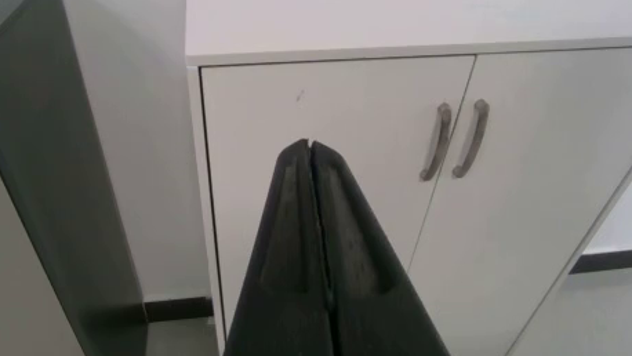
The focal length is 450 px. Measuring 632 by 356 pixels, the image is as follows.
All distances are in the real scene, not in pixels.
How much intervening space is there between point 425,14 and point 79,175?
0.41 meters

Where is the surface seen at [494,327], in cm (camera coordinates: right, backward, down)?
(25.5, -67.4, 21.6)

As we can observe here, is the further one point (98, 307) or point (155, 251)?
point (155, 251)

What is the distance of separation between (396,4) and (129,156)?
1.379 ft

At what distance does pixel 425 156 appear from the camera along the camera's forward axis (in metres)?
0.41

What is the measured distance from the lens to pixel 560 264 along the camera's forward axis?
1.927ft

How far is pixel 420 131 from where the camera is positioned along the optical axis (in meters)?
0.39

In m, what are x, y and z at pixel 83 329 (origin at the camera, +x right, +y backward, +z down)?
(-0.264, -0.488, 0.172)

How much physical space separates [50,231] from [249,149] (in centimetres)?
21.7

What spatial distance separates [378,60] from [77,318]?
1.351 ft

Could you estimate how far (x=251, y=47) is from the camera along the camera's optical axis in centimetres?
32.3

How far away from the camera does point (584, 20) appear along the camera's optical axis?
0.41m

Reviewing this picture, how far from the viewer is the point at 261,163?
0.38 metres

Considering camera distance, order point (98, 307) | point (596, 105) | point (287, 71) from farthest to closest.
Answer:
point (98, 307), point (596, 105), point (287, 71)

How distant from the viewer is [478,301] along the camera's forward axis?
2.014 feet

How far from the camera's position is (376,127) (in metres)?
0.38

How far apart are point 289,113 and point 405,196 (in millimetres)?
155

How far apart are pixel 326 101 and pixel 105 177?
41.6 cm

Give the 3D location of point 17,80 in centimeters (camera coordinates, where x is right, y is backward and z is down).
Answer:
(-25.3, -35.6, -8.2)

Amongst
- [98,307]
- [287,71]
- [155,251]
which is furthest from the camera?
[155,251]

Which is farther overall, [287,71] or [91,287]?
[91,287]

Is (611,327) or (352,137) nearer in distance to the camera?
(352,137)

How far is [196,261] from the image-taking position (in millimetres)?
793
